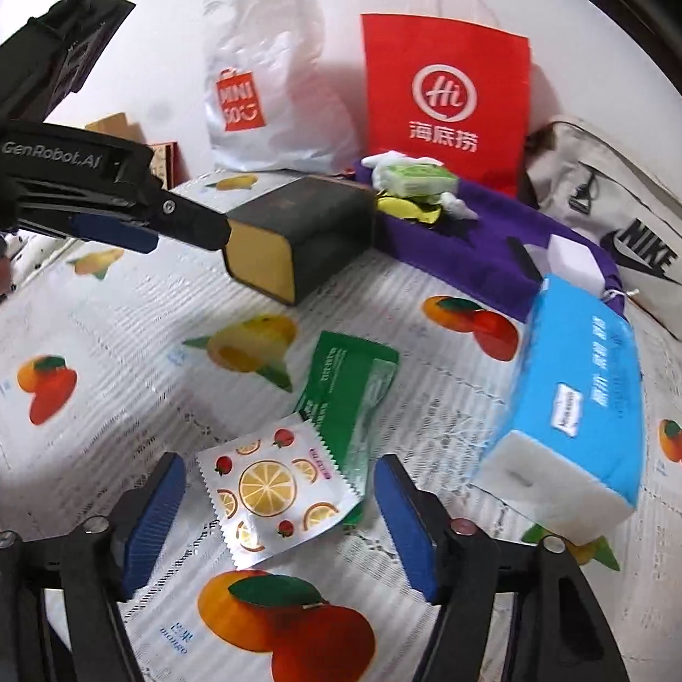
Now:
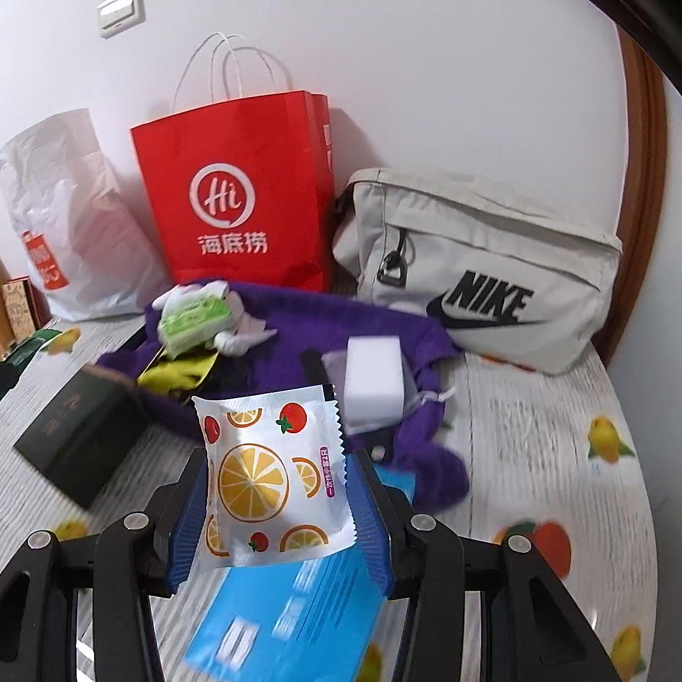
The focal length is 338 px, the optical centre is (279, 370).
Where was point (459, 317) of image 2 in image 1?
[625, 254]
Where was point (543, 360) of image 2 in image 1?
[674, 318]
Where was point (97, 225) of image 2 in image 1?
[312, 81]
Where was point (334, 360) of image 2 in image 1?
[533, 251]
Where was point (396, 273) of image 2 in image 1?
[584, 202]
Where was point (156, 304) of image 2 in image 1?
[365, 162]
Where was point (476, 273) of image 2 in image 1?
[642, 223]
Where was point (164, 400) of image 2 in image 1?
[403, 223]
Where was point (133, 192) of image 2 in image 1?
[332, 76]
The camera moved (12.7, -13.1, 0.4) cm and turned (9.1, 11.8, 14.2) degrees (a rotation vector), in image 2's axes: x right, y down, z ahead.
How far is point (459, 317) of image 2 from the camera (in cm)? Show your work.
Match in image 1: (625, 254)
Lens distortion: too large to triangulate
Depth by eye: about 31.7 cm
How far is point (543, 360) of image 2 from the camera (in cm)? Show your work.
Match in image 1: (674, 318)
Lens distortion: too large to triangulate
Depth by eye: about 29.8 cm
